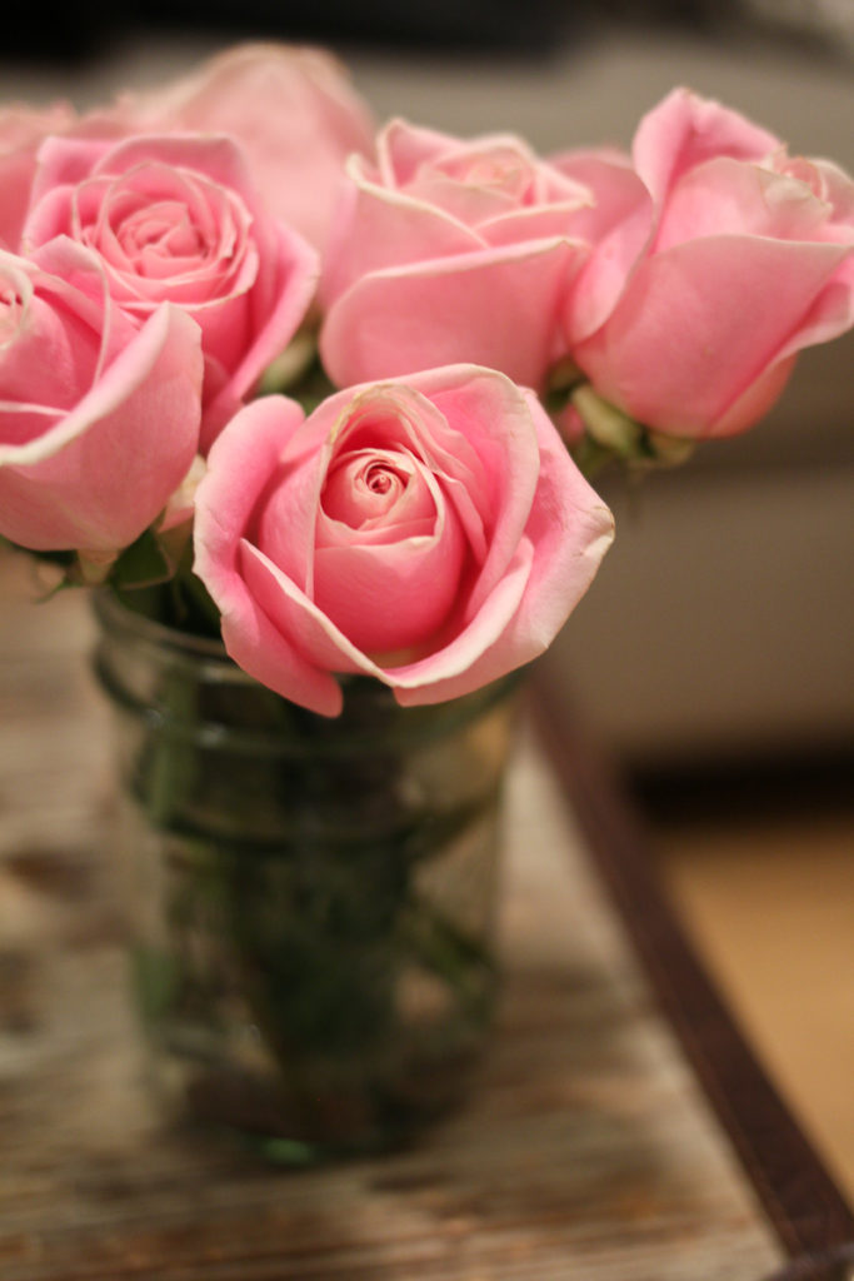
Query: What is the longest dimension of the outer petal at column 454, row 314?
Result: roughly 4.9 cm
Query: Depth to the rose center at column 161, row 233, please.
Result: roughly 34.5 cm
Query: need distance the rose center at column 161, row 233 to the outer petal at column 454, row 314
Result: roughly 5.8 cm
